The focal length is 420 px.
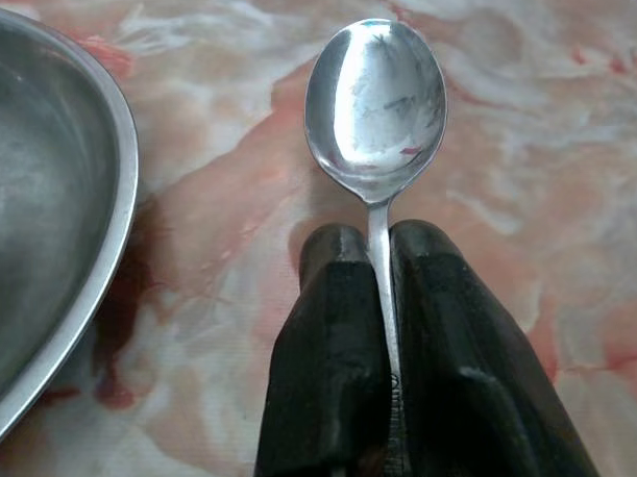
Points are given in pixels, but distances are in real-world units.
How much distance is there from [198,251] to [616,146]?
0.636ft

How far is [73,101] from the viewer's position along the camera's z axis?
0.443ft

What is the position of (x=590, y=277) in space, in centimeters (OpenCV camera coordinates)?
(9.7, 1.4, 15.1)

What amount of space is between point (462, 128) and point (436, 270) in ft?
0.444

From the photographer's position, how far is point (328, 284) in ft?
0.232

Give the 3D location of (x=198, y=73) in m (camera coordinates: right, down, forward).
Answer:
(-0.054, -0.074, 0.186)

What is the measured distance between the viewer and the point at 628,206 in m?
0.174

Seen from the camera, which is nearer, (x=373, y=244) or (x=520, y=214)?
(x=373, y=244)

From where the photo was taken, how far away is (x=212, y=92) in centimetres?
18.0

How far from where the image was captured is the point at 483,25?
24.5cm

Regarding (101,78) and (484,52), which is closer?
(101,78)

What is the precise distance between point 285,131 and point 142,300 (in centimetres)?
8.7

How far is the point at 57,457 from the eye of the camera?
3.95 inches

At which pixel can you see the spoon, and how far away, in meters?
[375,106], 0.122 meters

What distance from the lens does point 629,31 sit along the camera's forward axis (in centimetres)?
26.4

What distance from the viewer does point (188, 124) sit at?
0.167 metres

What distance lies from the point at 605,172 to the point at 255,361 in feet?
0.558
